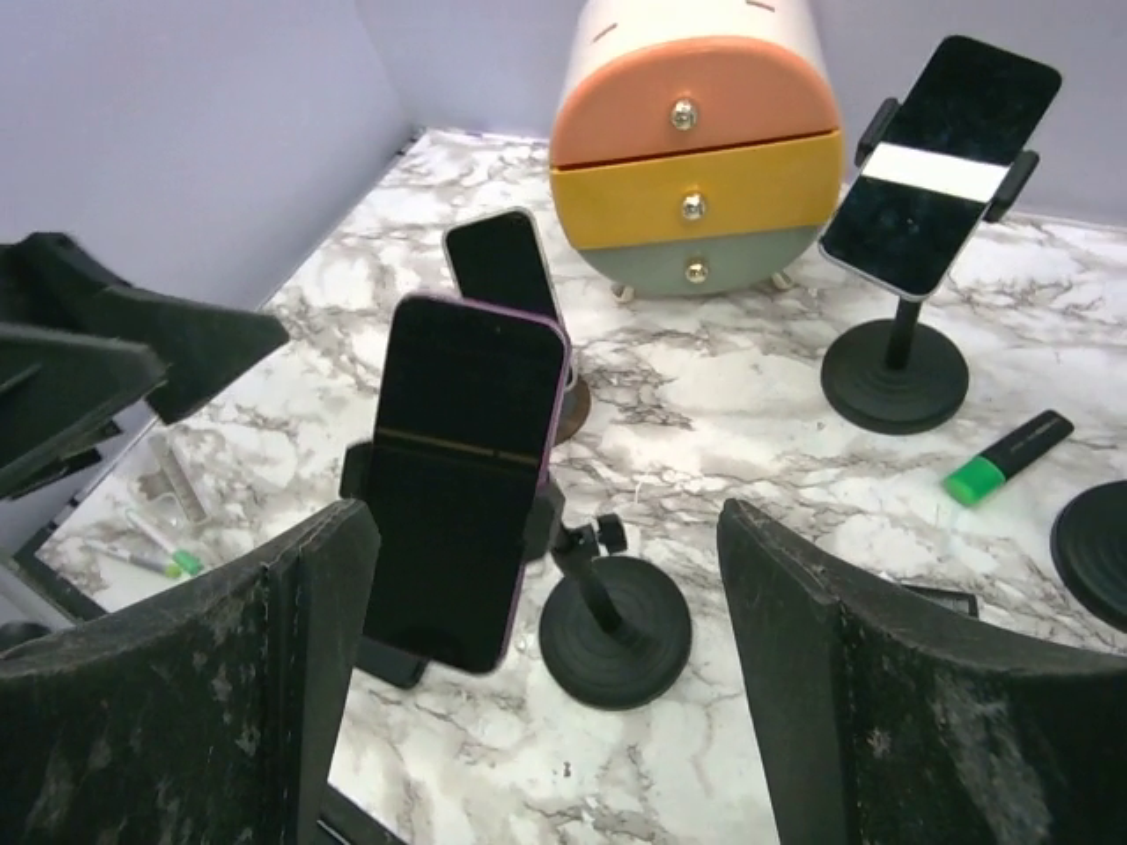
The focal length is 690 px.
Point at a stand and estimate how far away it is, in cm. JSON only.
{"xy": [893, 374], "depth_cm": 55.7}
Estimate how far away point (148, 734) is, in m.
0.070
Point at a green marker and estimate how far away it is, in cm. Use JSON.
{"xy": [995, 465], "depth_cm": 49.9}
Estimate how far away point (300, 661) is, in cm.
10.8
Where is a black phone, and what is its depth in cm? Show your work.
Position in the image: (913, 206)
Edges: (869, 279), (1007, 51)
Size in the image = sqrt((1007 - 869)^2 + (279 - 51)^2) = 267 px
Real size ≈ 14.4 cm
Depth = focal length * real size / size in the image = 690 * 14.4 / 267 = 37.2 cm
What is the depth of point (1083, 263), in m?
0.597
